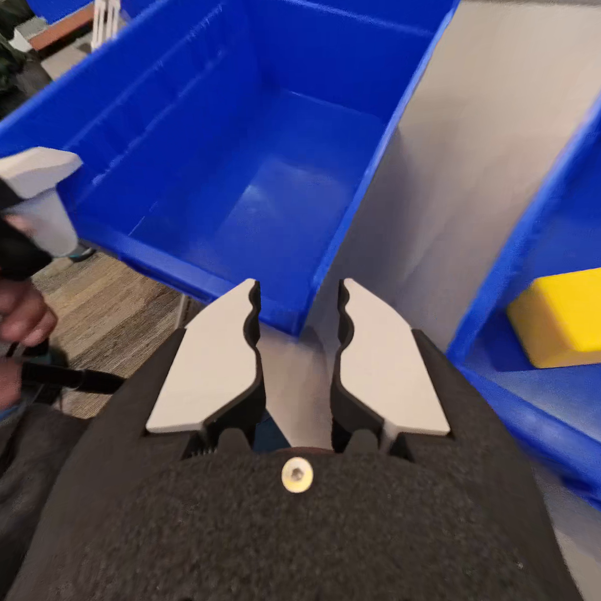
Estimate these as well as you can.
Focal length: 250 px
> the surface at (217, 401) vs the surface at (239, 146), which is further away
Looks like the surface at (239, 146).
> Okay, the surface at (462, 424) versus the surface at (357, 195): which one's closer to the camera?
Looks like the surface at (462, 424).
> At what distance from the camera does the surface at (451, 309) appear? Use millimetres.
Depth: 184 millimeters.
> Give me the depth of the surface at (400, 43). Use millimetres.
Estimated at 228 millimeters.
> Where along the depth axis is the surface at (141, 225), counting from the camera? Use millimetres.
I'd say 241 millimeters.
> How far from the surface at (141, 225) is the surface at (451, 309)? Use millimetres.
That's roughly 279 millimeters.
